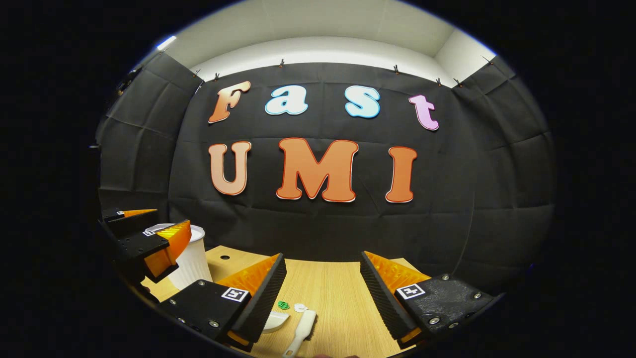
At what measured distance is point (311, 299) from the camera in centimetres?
38.0

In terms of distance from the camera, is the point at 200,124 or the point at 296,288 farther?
the point at 200,124

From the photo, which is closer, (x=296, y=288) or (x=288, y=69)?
(x=296, y=288)

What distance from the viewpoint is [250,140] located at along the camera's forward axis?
0.673 meters

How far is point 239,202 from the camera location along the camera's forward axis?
2.249 feet

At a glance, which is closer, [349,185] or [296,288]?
[296,288]

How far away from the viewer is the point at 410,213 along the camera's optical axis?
2.098ft

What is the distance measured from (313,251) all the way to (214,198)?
0.579m

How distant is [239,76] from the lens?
2.199 ft

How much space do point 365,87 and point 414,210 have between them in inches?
28.24

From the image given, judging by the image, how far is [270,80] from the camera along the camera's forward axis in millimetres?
667

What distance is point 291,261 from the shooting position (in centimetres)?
66.6

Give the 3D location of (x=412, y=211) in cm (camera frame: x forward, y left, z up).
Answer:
(63.9, -43.4, -15.1)

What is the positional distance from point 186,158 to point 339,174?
87.9cm

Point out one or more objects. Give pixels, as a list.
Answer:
- white scrap (299, 307)
- dustpan (275, 320)
- small broom (303, 328)

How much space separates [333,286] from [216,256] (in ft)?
1.923

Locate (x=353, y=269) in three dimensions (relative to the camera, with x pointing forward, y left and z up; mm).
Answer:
(591, -148, -426)

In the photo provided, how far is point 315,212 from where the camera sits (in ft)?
2.182
